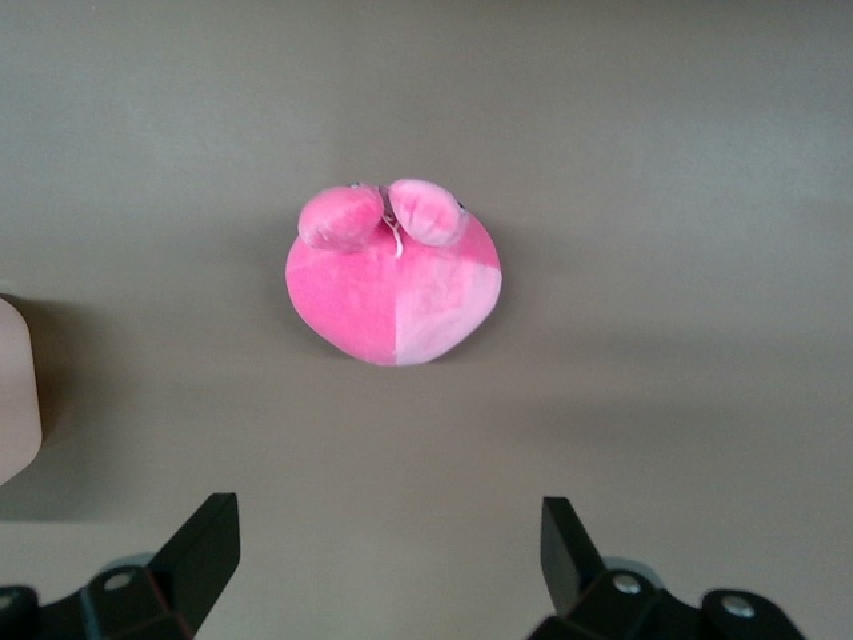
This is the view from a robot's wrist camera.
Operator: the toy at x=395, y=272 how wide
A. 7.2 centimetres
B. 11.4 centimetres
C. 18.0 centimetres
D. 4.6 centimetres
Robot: C. 18.0 centimetres
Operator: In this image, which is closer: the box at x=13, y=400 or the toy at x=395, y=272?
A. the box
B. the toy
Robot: B. the toy
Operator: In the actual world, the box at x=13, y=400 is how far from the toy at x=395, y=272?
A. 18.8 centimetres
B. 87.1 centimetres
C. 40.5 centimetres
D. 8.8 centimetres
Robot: C. 40.5 centimetres
